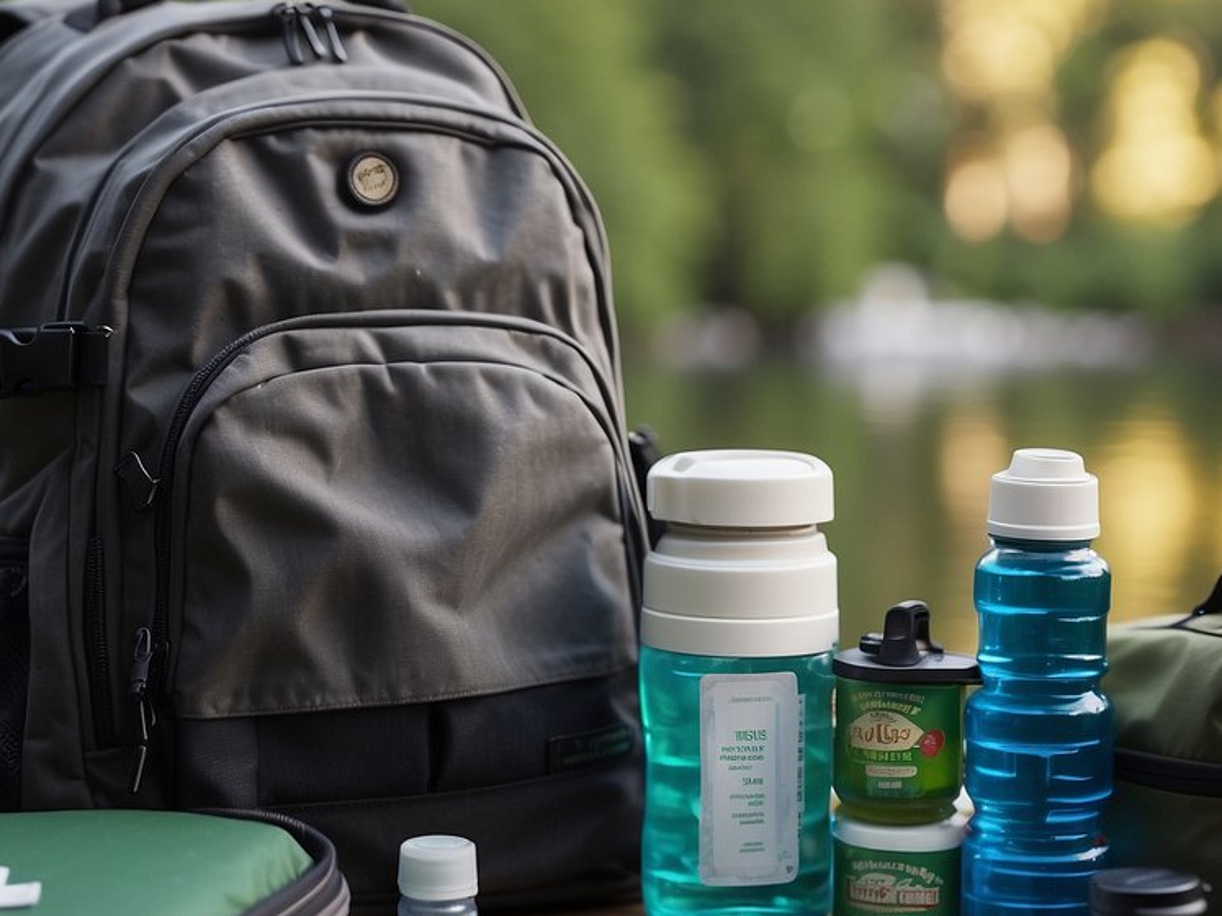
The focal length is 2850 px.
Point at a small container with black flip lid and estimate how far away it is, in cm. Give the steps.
Location: (898, 722)
Edges: (895, 823), (907, 601)
Span in pixels = sqrt((907 - 895)**2 + (823 - 601)**2) = 222 px
Real span ~ 9.7 cm
Distance from the camera = focal length * real span / span in pixels = 2850 * 9.7 / 222 = 124.5 cm
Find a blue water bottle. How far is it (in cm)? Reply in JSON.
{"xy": [1037, 731], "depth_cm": 124.5}
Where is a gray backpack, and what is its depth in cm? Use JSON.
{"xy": [249, 440], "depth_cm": 128.0}
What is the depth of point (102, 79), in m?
1.353
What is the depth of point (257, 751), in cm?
130.4
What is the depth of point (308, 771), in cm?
131.4
